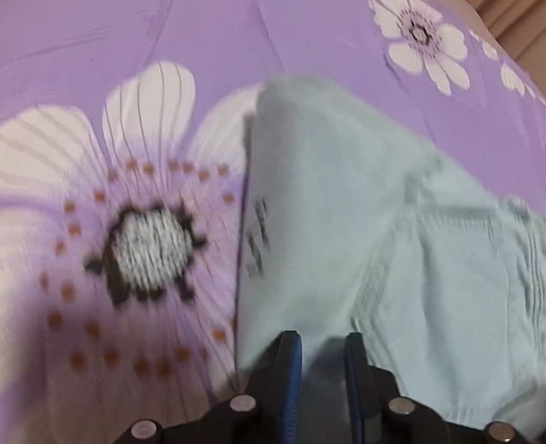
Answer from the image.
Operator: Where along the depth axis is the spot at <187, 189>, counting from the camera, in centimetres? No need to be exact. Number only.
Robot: 15
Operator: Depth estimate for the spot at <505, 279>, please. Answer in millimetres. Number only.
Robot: 149
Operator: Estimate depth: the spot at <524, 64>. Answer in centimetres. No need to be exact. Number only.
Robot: 112
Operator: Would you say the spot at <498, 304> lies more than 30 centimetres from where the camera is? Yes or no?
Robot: No
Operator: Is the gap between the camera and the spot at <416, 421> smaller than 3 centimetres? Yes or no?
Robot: No
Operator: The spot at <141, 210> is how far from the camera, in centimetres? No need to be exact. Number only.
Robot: 13
